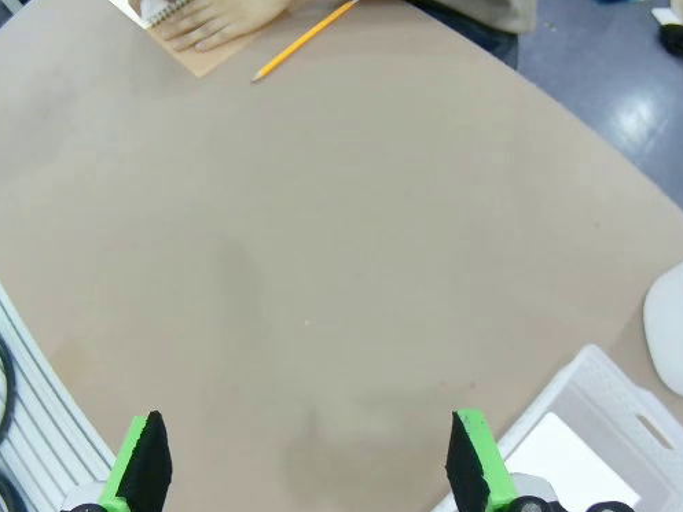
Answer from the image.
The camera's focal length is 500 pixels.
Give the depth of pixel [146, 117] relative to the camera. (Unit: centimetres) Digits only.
54.8
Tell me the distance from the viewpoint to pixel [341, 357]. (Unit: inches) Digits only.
17.5
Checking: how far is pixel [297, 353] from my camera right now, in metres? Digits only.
0.448
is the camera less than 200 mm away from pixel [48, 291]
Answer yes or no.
No
